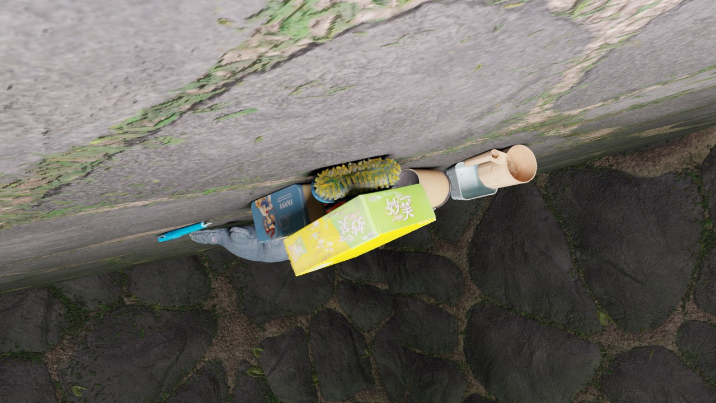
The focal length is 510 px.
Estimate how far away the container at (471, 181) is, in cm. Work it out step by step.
Edges: (450, 189), (497, 189)
Physical size across the view: about 11.4 cm
Size in pixels = 497 - 450 = 47 px
Depth = focal length * physical size / size in pixels = 510 * 11.4 / 47 = 123.7 cm
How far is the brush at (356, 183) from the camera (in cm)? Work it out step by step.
Edges: (311, 191), (400, 167)
Physical size across the view: about 14.6 cm
Size in pixels = sqrt((400 - 311)^2 + (191 - 167)^2) = 92 px
Depth = focal length * physical size / size in pixels = 510 * 14.6 / 92 = 80.9 cm
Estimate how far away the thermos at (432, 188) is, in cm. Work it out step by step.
Edges: (401, 171), (449, 197)
Physical size across the view: about 12.0 cm
Size in pixels = sqrt((449 - 401)^2 + (197 - 171)^2) = 55 px
Depth = focal length * physical size / size in pixels = 510 * 12.0 / 55 = 111.3 cm
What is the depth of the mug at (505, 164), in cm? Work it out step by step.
Edges: (465, 165), (533, 152)
Physical size across the view: about 15.3 cm
Size in pixels = sqrt((533 - 465)^2 + (165 - 152)^2) = 69 px
Depth = focal length * physical size / size in pixels = 510 * 15.3 / 69 = 113.1 cm
